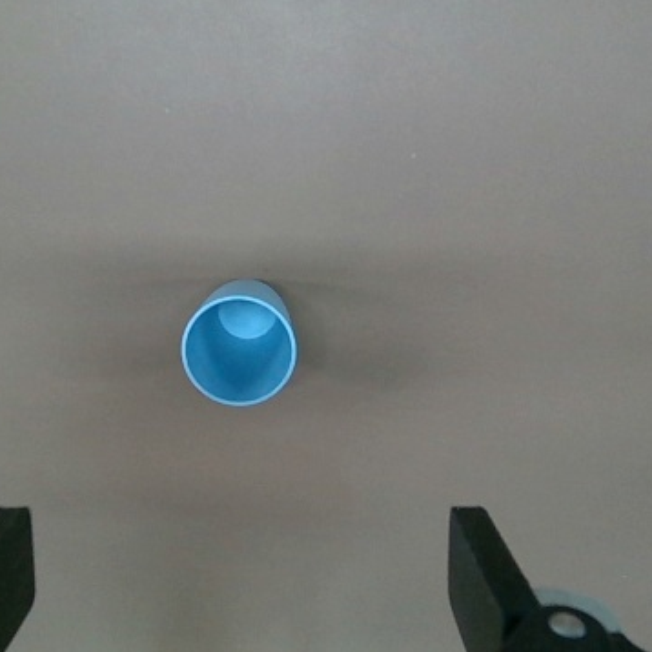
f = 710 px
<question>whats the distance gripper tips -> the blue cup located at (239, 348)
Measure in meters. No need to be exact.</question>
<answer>0.42 m</answer>
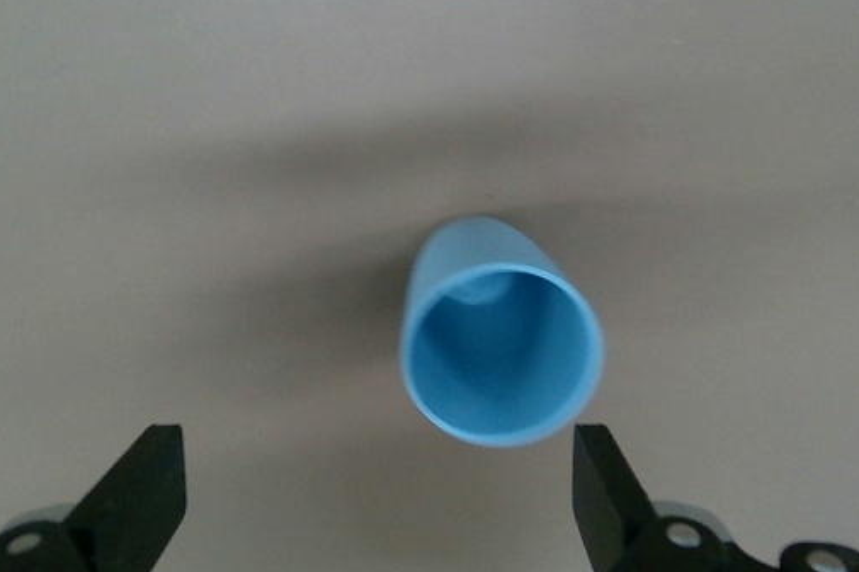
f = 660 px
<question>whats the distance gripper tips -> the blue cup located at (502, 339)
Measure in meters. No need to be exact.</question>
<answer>0.18 m</answer>
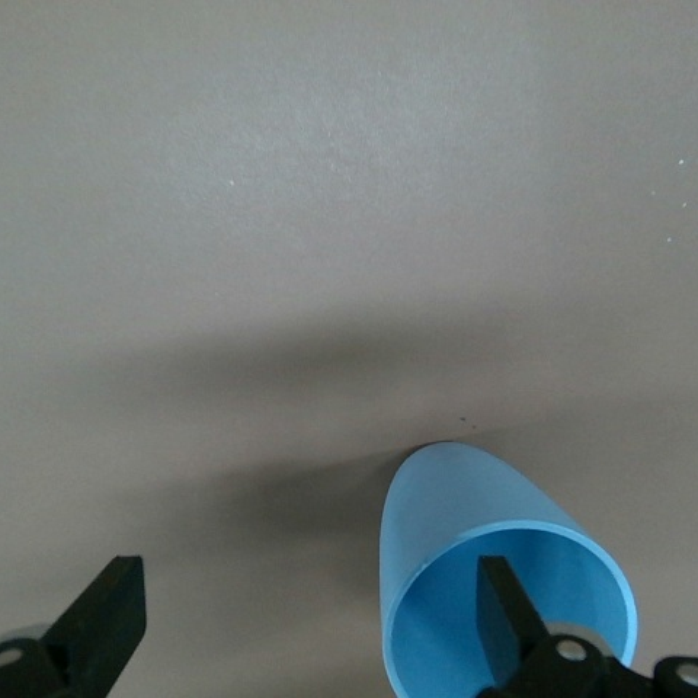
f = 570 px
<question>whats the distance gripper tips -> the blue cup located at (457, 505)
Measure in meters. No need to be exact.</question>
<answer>0.05 m</answer>
